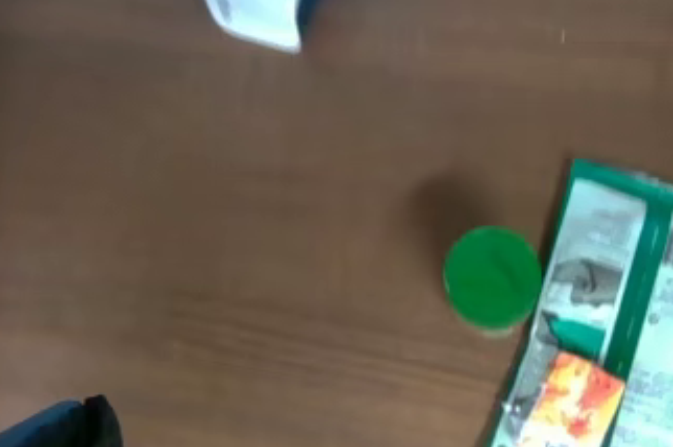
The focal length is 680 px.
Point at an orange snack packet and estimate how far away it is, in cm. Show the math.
Pixel: (563, 431)
Endpoints: (537, 399), (605, 431)
Apparent span = √((605 − 537)² + (431 − 399)²) = 75 px
True span ≈ 5.2 cm
Distance from the camera = focal length × true span ÷ apparent span = 680 × 5.2 ÷ 75 = 47.1 cm
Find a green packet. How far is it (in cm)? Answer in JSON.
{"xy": [642, 249], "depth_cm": 52.3}
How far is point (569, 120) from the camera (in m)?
0.58
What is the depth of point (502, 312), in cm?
44.8
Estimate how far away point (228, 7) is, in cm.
60.0
